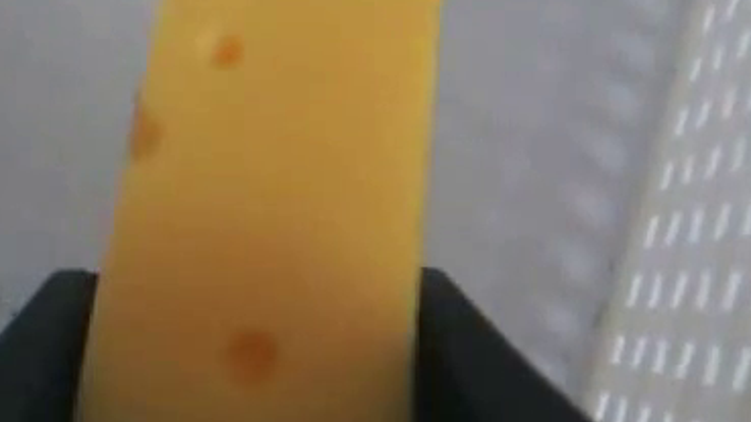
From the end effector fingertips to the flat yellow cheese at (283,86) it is 34 mm.
